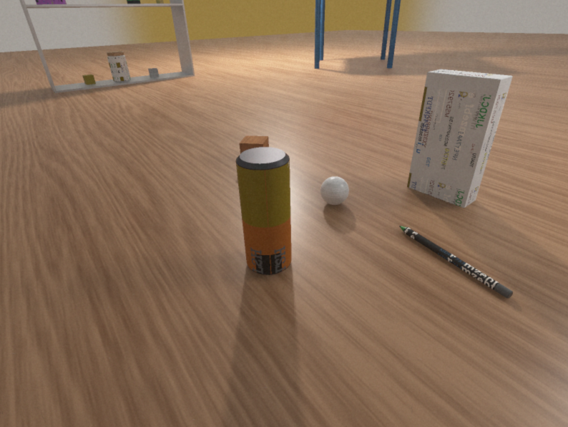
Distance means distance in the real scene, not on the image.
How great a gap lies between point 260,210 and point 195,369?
5.95 inches

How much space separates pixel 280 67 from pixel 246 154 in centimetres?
172.3

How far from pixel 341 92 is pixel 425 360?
44.01 inches

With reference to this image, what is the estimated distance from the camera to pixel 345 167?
63.7 cm

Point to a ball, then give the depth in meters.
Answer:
(334, 190), 0.485 meters

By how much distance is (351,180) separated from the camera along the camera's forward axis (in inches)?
23.00

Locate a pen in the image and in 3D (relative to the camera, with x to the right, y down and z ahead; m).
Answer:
[459,263], at (0.197, 0.056, 0.374)

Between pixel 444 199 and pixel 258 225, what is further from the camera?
pixel 444 199

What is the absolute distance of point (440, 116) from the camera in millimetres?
474

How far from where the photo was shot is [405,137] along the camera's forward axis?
30.55 inches

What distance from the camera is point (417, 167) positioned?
0.529m

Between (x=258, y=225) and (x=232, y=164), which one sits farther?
(x=232, y=164)

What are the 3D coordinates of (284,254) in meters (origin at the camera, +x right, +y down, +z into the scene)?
(0.000, 0.045, 0.367)

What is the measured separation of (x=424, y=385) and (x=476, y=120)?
0.342m

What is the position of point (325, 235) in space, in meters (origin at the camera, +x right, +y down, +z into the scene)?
(0.054, 0.029, 0.442)

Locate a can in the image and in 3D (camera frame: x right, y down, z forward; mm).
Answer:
[265,208], at (-18, -5, 329)

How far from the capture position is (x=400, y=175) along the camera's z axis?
599 mm

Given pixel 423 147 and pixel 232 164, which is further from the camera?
pixel 232 164

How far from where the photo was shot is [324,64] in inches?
77.28

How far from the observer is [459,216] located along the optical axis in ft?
1.553

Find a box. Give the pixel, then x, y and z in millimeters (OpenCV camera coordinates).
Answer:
(456, 133), at (240, -111, 464)
